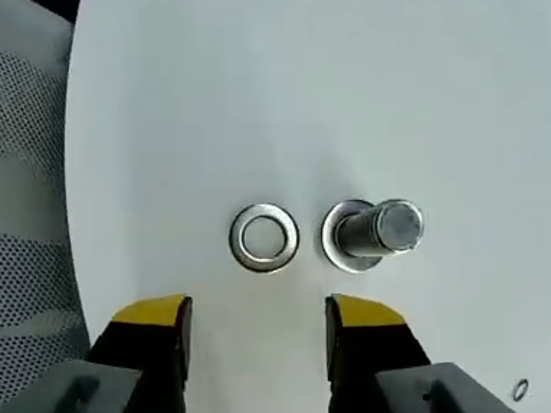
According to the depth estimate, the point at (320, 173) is 6.6 inches from the camera.
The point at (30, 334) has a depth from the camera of 5.6 inches.
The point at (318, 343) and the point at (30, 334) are 7.3 inches apart.
